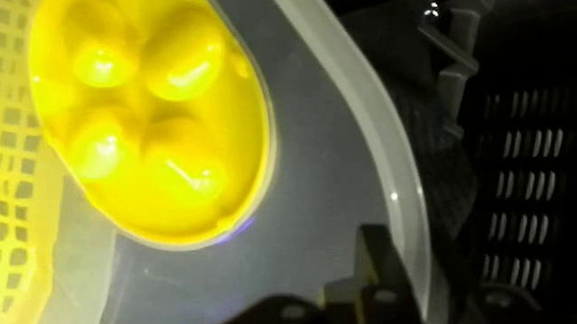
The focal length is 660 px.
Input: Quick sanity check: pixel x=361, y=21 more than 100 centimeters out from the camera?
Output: no
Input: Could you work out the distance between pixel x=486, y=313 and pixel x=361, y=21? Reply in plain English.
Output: The Euclidean distance from pixel x=486, y=313 to pixel x=361, y=21 measures 31.3 centimeters.
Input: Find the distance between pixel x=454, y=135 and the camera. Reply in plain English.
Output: The photo places pixel x=454, y=135 at a depth of 51.2 centimeters.
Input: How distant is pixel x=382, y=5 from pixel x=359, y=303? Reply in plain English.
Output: Pixel x=382, y=5 lies at a distance from pixel x=359, y=303 of about 32.7 centimeters.
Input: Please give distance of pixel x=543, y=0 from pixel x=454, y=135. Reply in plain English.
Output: Straight-line distance, pixel x=543, y=0 to pixel x=454, y=135: 26.4 centimeters.
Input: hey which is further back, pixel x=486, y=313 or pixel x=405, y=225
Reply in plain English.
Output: Comparing pixel x=405, y=225 and pixel x=486, y=313, the more distant object is pixel x=405, y=225.
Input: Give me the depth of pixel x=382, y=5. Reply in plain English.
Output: The estimated depth of pixel x=382, y=5 from the camera is 42.4 centimeters.
